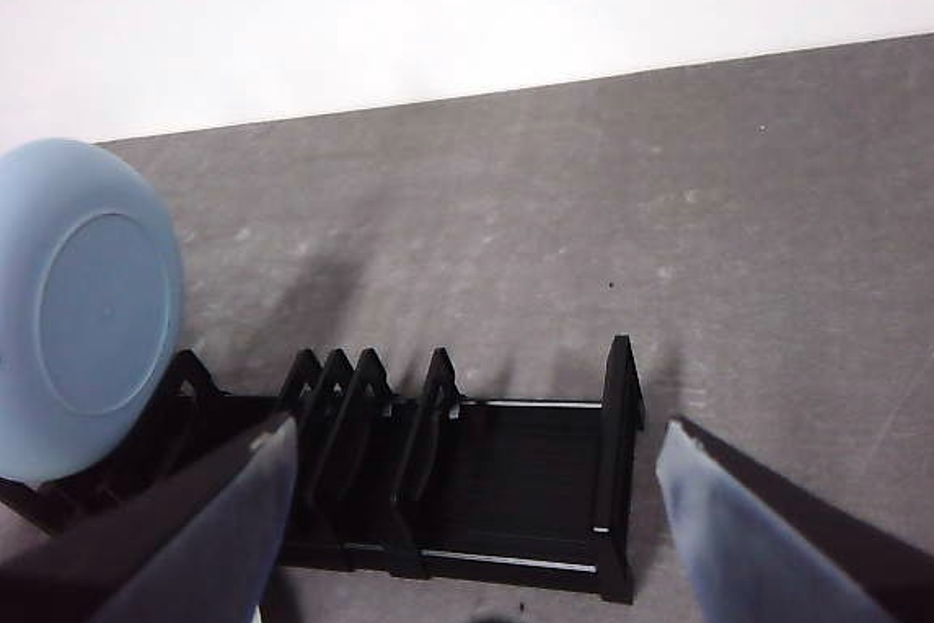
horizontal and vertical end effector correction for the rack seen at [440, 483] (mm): left by 24; down by 206
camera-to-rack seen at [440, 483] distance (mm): 458
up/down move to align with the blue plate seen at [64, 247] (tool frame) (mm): down by 46
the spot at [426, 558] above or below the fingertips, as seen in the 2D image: below
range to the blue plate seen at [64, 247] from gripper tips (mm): 334
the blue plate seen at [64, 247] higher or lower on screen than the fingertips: higher
